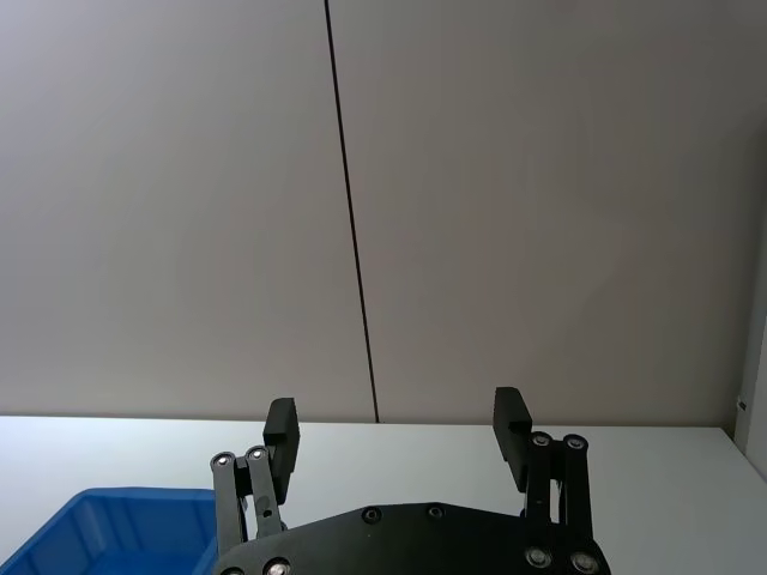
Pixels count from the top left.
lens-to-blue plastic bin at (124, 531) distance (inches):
18.1
